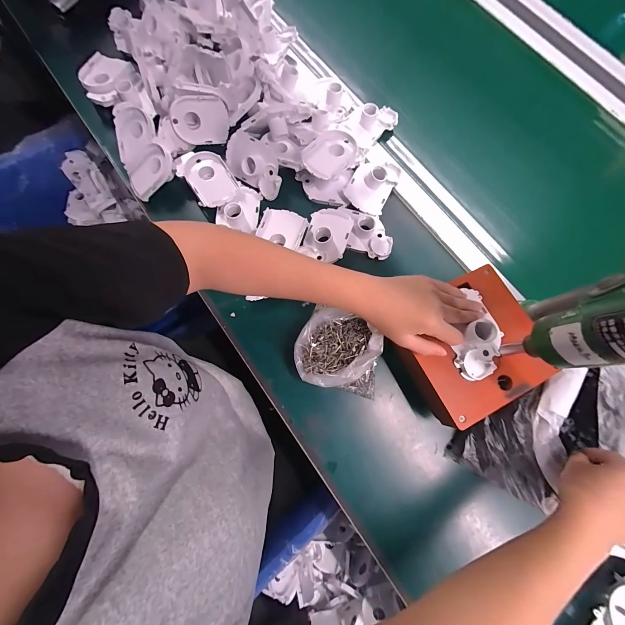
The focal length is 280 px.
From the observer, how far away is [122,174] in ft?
1.507

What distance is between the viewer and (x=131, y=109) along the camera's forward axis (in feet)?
1.451

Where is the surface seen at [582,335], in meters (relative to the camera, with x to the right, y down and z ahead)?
(0.188, 0.016, 0.198)

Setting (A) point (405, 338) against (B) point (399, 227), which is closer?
(A) point (405, 338)

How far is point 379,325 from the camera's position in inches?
12.29

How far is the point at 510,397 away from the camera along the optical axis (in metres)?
0.324

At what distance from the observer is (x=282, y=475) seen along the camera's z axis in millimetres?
562

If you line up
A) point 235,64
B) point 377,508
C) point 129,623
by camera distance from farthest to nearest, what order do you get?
point 235,64 > point 377,508 > point 129,623

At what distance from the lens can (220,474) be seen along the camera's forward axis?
279 millimetres

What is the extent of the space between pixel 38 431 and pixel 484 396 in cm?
40.2

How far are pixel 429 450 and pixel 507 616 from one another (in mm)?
154

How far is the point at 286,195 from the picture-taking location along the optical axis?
46.3cm

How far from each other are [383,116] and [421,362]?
0.432 metres

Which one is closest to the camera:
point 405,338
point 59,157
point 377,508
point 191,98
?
point 405,338

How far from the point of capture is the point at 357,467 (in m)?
0.366

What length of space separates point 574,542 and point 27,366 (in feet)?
1.529

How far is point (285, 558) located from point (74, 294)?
0.503m

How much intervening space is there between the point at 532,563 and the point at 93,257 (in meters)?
0.467

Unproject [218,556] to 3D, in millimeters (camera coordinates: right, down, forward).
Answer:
(-74, 193, 224)

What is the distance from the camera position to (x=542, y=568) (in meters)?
0.254

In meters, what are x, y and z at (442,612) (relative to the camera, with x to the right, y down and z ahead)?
(0.117, 0.268, 0.254)

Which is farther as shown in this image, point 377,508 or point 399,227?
point 399,227
